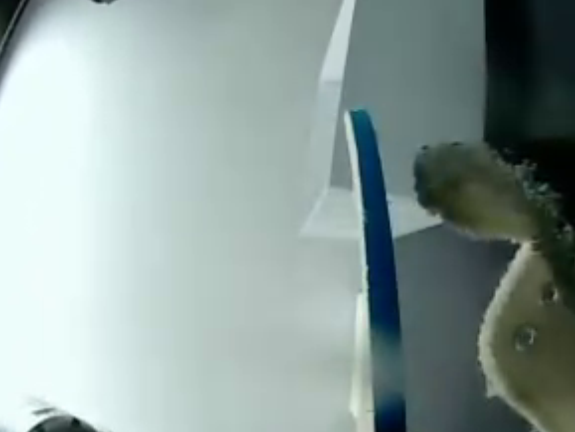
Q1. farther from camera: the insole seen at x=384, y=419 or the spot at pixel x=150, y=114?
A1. the spot at pixel x=150, y=114

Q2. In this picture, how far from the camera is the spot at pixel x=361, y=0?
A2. 0.38 m

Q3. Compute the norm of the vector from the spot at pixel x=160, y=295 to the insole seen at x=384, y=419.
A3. 1.57 m

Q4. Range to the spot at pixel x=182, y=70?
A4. 1.66 m

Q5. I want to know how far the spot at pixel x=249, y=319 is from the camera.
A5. 1.53 m

